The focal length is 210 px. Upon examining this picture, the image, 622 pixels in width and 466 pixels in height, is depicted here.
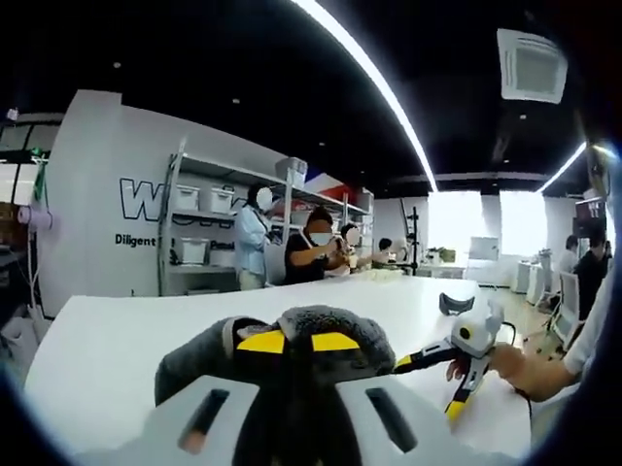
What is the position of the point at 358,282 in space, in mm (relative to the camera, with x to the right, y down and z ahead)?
(397, 351, 1470)

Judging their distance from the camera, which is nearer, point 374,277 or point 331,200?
point 374,277

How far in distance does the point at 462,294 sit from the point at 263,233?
167.0cm

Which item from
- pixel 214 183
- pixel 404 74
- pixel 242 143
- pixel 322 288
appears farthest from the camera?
pixel 242 143

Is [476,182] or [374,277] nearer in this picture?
[374,277]

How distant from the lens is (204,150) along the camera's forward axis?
2.427 meters

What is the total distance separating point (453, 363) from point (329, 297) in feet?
2.683

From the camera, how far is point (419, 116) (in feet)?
8.192

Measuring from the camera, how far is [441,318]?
2.053 ft

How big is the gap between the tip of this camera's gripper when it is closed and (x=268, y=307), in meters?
0.747

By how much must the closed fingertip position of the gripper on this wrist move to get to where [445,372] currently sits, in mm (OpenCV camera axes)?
(315, 255, 171)

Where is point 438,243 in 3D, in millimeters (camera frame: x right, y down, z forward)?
(3957, 236, 5121)

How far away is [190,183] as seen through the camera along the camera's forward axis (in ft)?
7.432

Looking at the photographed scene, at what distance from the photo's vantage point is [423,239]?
213.80 inches

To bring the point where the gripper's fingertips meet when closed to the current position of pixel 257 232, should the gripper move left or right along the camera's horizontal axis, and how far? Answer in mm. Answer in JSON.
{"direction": "left", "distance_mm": 426}

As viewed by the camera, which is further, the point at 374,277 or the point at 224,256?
the point at 224,256

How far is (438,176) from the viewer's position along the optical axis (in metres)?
4.665

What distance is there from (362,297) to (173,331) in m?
0.895

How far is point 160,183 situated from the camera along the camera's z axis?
6.495 feet

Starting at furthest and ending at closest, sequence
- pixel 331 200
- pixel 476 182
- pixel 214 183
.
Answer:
pixel 476 182
pixel 331 200
pixel 214 183

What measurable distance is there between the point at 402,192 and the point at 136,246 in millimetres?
6610

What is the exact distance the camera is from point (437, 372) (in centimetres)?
30.3

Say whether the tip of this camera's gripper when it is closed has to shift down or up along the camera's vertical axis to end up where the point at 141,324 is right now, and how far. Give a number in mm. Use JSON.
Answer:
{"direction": "down", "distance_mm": 222}

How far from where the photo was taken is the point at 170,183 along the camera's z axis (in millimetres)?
1992

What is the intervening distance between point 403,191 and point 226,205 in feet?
18.205

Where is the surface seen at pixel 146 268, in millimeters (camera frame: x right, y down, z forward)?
(-1875, 392, 1858)

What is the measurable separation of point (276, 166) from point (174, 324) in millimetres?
3053
